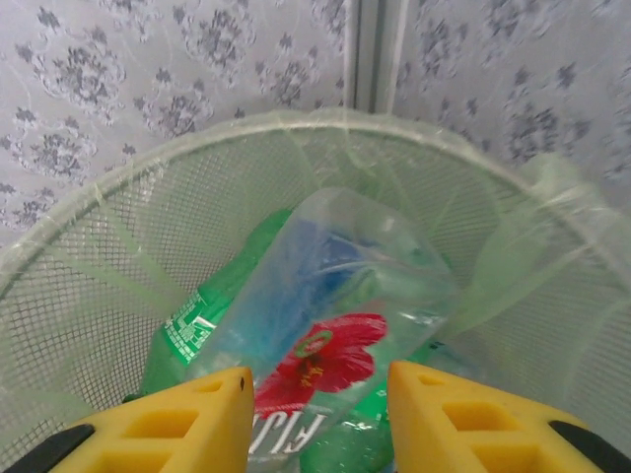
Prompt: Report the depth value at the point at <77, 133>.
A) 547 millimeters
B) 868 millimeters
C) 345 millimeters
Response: C) 345 millimeters

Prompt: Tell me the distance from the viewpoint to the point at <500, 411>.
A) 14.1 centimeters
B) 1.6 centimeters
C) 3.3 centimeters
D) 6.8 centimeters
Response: D) 6.8 centimeters

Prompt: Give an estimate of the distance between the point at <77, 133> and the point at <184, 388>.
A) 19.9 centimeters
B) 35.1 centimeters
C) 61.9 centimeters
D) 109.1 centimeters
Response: B) 35.1 centimeters

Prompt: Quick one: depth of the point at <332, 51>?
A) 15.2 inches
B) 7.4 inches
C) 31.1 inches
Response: A) 15.2 inches

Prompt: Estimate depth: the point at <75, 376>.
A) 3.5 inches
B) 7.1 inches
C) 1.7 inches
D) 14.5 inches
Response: B) 7.1 inches

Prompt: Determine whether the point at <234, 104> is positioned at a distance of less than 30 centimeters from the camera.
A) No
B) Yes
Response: A) No

